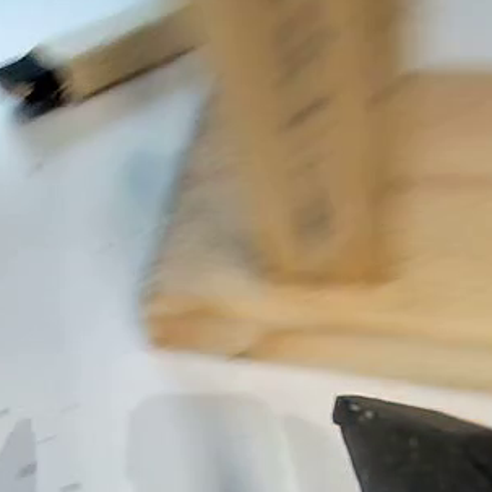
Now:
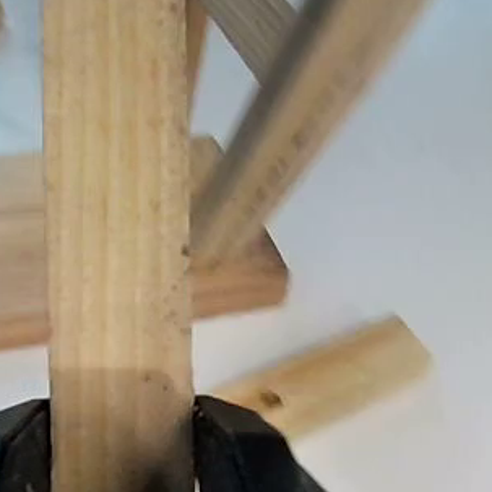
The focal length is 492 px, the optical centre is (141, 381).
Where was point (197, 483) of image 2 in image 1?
on the gripper
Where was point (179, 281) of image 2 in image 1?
moved
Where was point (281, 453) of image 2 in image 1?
on the gripper
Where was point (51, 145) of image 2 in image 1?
moved
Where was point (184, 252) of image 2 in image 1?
moved
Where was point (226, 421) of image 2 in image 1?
on the gripper
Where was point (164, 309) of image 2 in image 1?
moved
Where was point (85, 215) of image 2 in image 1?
moved
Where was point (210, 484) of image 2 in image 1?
on the gripper
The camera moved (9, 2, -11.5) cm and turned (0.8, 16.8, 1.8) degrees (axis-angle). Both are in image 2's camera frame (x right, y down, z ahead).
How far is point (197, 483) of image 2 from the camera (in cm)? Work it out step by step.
Same point in image 1: it moves with the camera, so can't triangulate
Depth ≈ 9.6 cm
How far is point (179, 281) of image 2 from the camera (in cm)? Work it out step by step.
Same point in image 1: it moved, so can't triangulate
Depth ≈ 10.0 cm
